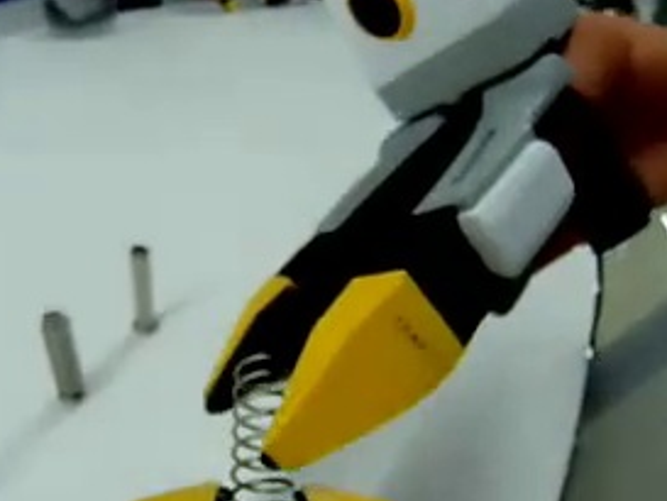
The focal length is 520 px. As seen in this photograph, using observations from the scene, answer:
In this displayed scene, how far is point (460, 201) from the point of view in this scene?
0.406 feet

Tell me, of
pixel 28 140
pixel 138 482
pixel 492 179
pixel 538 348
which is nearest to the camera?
pixel 492 179

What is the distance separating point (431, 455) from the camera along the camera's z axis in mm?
258

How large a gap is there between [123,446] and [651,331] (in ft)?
1.09

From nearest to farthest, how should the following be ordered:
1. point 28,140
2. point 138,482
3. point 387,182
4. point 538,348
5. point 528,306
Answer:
point 387,182
point 138,482
point 538,348
point 528,306
point 28,140

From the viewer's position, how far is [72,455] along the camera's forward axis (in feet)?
0.71

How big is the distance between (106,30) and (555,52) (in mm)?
1106

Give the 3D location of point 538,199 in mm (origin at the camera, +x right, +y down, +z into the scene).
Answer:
(53, -13, 126)

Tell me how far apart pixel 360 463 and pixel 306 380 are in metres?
0.15

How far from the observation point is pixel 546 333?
1.171 feet

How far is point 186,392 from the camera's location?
266 millimetres

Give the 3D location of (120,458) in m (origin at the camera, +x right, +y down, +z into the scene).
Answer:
(-0.100, 0.103, 0.223)

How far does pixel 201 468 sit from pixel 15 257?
222 millimetres

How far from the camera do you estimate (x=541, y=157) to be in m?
0.12

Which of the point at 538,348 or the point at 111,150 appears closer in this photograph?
the point at 538,348

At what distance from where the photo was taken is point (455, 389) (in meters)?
0.30

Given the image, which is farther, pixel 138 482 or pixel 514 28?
pixel 138 482

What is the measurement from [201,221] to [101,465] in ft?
0.76

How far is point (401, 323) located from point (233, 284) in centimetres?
24.4

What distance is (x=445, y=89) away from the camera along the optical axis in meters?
0.17

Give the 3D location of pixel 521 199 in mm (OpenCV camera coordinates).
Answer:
(47, -12, 123)

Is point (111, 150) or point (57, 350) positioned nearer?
point (57, 350)

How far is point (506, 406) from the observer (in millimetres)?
295
